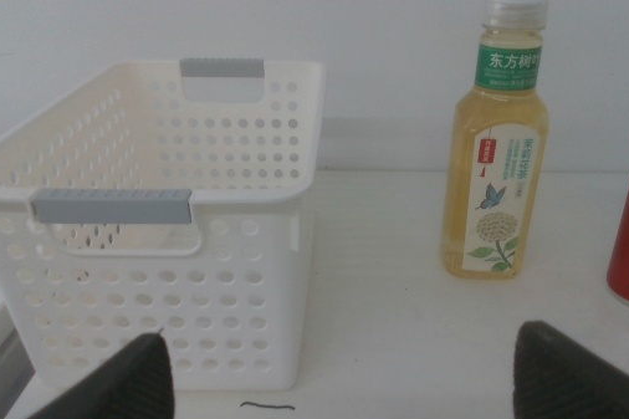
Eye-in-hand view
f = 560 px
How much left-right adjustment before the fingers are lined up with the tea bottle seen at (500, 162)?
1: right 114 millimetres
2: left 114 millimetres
1

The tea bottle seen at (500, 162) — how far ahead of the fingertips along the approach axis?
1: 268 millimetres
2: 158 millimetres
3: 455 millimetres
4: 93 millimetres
1

